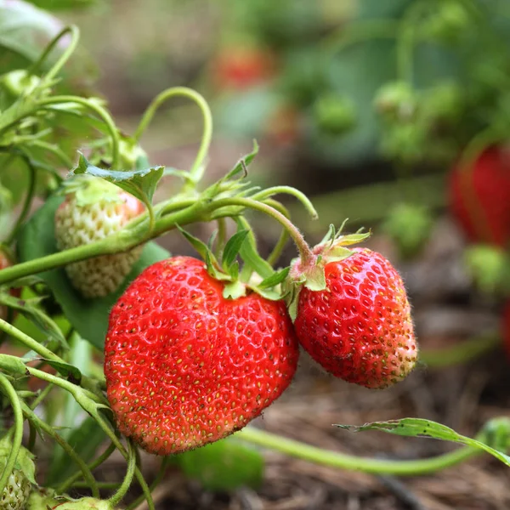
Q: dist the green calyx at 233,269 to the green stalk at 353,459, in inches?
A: roughly 3.9 in
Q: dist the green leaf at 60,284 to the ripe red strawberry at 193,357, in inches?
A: roughly 1.9 in
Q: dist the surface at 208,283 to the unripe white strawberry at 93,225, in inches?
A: roughly 1.3 in
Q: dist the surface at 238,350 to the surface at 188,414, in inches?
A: roughly 0.6 in
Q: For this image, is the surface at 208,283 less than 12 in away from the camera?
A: yes
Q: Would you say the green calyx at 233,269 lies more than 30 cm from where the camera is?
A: no
